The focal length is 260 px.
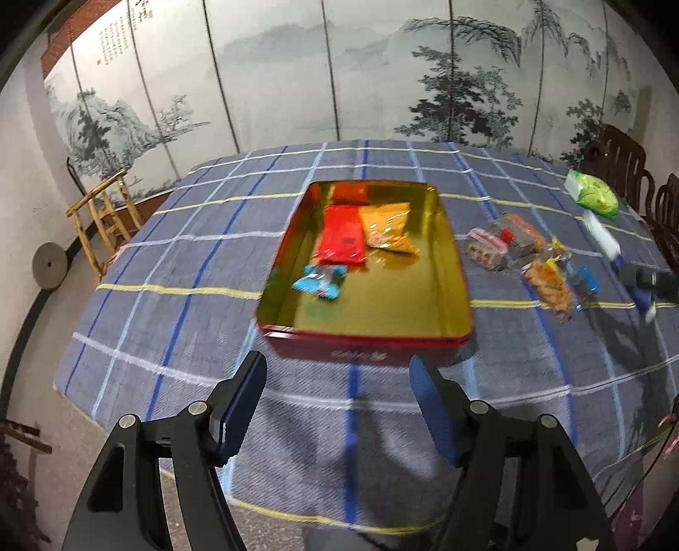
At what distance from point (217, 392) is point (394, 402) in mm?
155

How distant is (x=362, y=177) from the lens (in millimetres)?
441

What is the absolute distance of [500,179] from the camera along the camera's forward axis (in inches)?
16.67

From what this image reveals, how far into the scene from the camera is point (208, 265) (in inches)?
12.82

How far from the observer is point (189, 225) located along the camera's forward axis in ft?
1.330

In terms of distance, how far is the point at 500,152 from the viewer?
0.528 m

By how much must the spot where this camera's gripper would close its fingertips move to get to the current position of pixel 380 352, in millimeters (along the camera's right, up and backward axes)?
(33, -15, -66)

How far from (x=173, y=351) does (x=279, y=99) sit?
43.63 inches

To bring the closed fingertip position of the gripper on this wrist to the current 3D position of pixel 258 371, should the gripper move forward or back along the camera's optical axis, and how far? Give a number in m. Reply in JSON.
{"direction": "back", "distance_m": 0.032}

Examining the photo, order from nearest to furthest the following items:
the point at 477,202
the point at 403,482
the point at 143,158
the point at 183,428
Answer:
1. the point at 183,428
2. the point at 403,482
3. the point at 477,202
4. the point at 143,158

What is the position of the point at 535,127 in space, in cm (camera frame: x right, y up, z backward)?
(97.5, 79.5, -82.1)

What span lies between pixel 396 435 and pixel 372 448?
0.021 metres

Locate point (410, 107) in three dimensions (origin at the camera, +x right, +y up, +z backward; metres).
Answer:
(0.304, 0.758, -0.876)

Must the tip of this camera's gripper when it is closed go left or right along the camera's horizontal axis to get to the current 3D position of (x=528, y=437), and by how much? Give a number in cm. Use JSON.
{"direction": "right", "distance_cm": 6.1}

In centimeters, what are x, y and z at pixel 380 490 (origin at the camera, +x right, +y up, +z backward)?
(3.1, -14.9, -14.9)

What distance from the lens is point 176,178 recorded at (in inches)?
49.35

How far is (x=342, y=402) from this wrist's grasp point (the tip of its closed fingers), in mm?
91

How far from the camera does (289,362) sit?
0.744 ft

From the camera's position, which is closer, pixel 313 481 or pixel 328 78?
pixel 313 481

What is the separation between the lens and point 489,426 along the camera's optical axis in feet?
0.202

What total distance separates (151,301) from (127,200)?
1039 millimetres

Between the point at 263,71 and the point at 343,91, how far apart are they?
0.361 meters

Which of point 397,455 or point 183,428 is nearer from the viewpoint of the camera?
point 183,428

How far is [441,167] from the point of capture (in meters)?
0.456

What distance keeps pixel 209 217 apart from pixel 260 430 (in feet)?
1.211

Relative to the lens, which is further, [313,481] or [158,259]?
[158,259]

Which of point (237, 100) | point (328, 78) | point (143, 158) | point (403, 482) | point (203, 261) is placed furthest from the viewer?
point (143, 158)
